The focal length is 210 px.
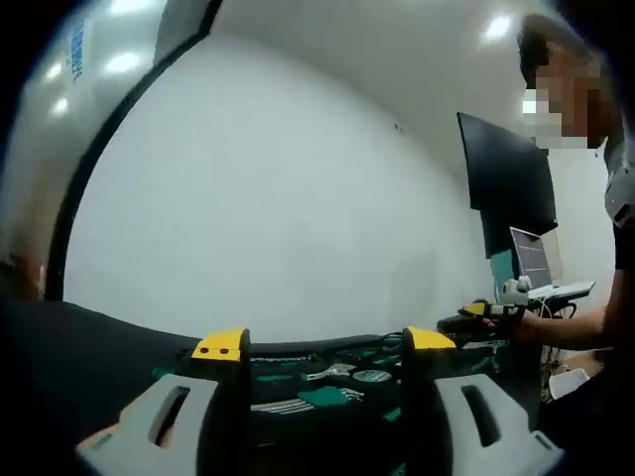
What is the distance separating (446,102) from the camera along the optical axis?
1.336 metres

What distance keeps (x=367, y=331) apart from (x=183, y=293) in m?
0.750

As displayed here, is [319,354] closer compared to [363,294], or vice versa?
[319,354]

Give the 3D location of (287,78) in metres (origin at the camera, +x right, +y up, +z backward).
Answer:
(-0.203, 0.933, -0.961)

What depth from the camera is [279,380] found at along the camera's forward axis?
217 millimetres

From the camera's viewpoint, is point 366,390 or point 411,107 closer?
point 366,390

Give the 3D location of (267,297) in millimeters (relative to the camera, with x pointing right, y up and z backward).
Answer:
(-178, -193, -654)

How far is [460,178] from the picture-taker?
216.0 centimetres

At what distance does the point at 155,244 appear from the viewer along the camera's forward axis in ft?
1.572

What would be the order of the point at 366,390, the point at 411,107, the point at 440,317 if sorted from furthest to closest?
the point at 411,107 → the point at 440,317 → the point at 366,390

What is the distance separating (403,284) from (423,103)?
1.536 m

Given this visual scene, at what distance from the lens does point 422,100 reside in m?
1.383

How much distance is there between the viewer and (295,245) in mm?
760

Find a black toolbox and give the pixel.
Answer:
(298, 407)

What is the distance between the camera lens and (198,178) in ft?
1.972

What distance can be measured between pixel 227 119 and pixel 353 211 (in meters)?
0.703

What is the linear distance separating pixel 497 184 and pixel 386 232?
630 mm

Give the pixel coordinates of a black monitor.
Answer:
(506, 178)

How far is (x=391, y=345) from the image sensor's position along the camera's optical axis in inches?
17.50

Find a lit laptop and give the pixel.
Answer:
(534, 263)
